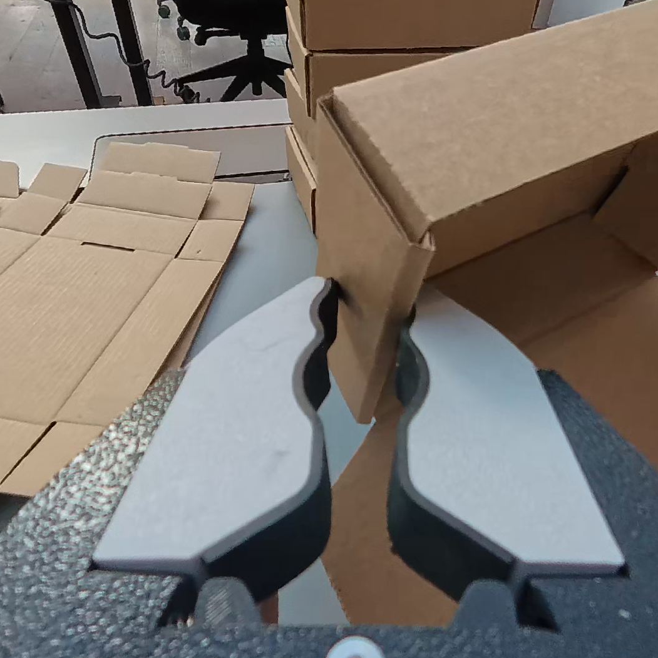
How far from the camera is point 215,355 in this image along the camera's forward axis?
0.322ft

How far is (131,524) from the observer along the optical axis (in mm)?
68

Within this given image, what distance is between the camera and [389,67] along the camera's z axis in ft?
1.071

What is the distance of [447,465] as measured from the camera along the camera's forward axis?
74mm

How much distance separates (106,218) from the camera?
1.306ft

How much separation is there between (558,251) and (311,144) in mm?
248

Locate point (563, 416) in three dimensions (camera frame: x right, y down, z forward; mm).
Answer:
(39, 14, 81)

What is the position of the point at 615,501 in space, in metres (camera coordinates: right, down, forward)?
(0.040, 0.024, 0.067)

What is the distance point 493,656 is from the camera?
1.94 inches

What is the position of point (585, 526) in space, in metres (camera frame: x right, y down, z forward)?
(0.034, 0.026, 0.065)

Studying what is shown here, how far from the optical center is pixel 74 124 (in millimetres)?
516

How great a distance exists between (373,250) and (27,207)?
388 mm

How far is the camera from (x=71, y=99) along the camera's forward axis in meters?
2.218

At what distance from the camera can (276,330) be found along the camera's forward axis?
104mm
